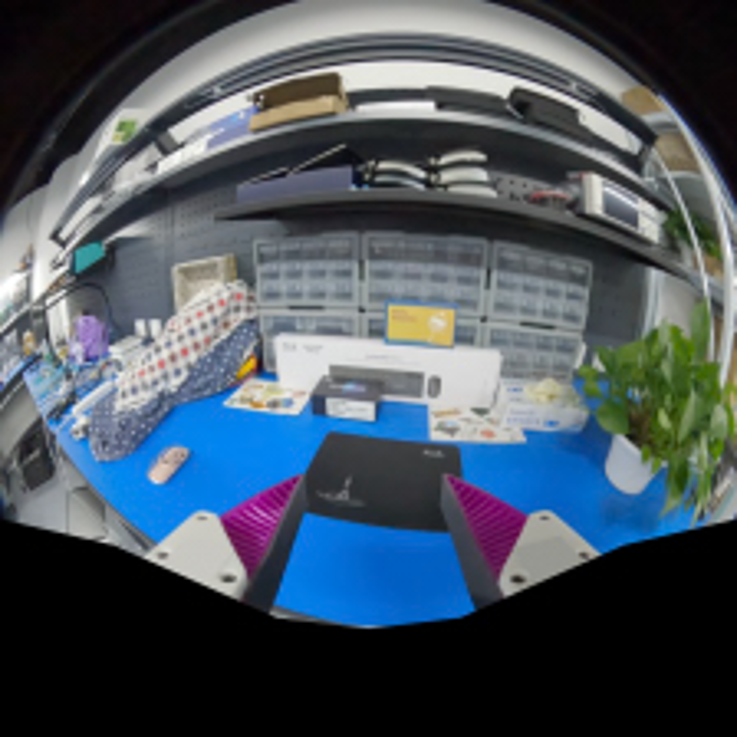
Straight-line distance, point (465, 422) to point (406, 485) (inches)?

Roughly 9.2 inches.

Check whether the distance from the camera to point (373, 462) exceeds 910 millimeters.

No.

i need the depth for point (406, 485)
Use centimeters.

Estimated at 43.6 centimeters.

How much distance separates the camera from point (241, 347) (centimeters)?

Somewhere near 72.5 centimeters.

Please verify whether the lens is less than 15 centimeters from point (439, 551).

No.

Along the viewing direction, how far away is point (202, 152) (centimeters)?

I'd estimate 57.3 centimeters.

